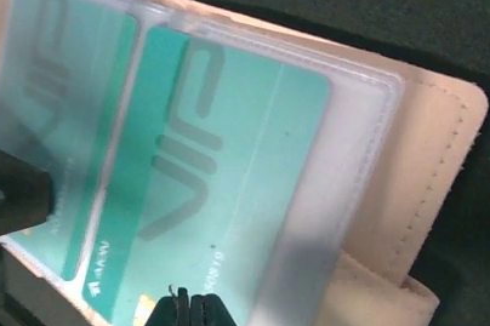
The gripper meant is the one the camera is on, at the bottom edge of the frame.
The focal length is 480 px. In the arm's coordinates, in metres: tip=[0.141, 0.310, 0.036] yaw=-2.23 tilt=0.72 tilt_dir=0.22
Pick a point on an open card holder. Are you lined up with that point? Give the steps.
Open card holder: pixel (428, 149)
Where the gripper would land if lowered straight down: (242, 292)
Error right in the picture ≈ 0.041 m
Error up in the picture ≈ 0.034 m
Picture right, in the arm's axes = (cos(yaw), sin(yaw)) = (cos(-2.23), sin(-2.23)) = (-0.612, -0.790)
Picture up, in the arm's axes = (-sin(yaw), cos(yaw)) = (0.790, -0.612)
Move = error right × picture right + error up × picture up = 0.041 × (-0.612, -0.790) + 0.034 × (0.790, -0.612) = (0.002, -0.053) m
Goal = tip + move = (0.141, 0.310) + (0.002, -0.053) = (0.143, 0.257) m
Length of the move = √(0.002² + (-0.053)²) = 0.053 m
Lined up (within 0.02 m)? 0.053 ≥ 0.02, so no
